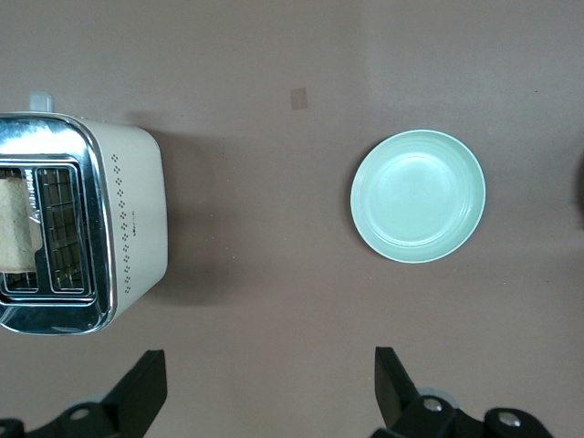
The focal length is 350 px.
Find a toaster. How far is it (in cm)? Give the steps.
Position in the image: (84, 234)
Edge pixels: (83, 119), (83, 333)
Apparent size = 333 - 119 = 214 px
Actual size ≈ 24.0 cm
Distance = focal length * actual size / apparent size = 350 * 24.0 / 214 = 39.3 cm
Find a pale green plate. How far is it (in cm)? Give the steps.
Position in the image: (418, 186)
Edge pixels: (350, 196), (484, 196)
Apparent size = 484 - 350 = 134 px
Actual size ≈ 20.0 cm
Distance = focal length * actual size / apparent size = 350 * 20.0 / 134 = 52.2 cm
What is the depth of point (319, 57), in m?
0.509
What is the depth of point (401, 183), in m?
0.533
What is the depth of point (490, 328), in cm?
58.1
